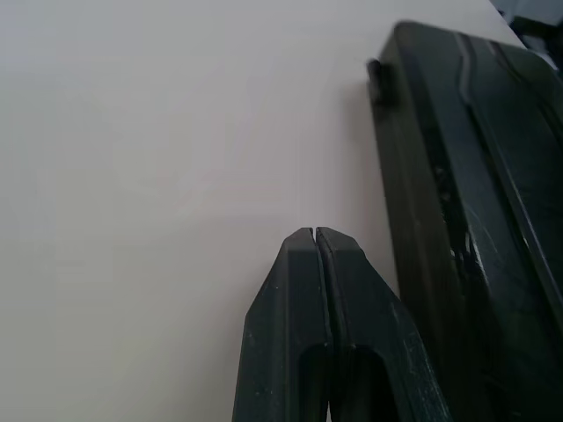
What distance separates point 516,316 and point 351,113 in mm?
106

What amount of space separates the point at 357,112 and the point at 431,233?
78mm

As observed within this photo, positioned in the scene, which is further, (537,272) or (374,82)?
(374,82)

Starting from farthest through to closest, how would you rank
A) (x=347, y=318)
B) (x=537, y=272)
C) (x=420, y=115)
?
(x=420, y=115), (x=537, y=272), (x=347, y=318)

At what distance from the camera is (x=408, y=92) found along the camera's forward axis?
5.03 inches

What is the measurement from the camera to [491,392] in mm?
76

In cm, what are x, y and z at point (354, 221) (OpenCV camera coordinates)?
(2.6, 0.3, 12.4)

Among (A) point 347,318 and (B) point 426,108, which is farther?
(B) point 426,108

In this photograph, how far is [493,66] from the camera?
15.0cm

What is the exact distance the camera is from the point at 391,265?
11.8 centimetres

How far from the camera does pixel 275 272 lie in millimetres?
71

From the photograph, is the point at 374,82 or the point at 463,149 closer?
the point at 463,149

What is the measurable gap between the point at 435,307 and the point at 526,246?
0.029 meters

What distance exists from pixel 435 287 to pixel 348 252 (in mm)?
36

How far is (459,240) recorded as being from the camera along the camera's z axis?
0.092m

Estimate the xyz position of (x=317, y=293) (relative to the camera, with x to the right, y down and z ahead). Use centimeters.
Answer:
(0.7, 1.5, 6.4)

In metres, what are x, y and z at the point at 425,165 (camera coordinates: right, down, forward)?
(0.046, -0.015, 0.110)

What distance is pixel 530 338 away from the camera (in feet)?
0.262

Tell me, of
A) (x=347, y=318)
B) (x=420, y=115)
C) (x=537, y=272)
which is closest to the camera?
(x=347, y=318)

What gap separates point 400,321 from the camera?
0.062 metres

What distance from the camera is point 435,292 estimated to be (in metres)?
0.096

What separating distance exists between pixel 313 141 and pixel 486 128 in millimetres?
62
